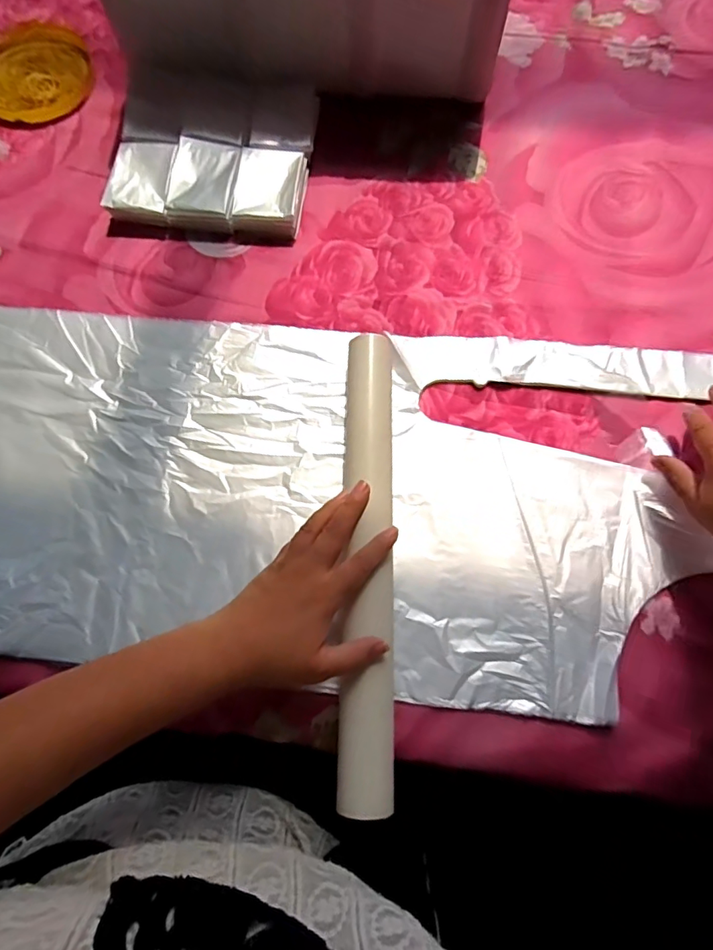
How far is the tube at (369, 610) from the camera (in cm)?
39.0
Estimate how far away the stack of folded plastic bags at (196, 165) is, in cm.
51.8
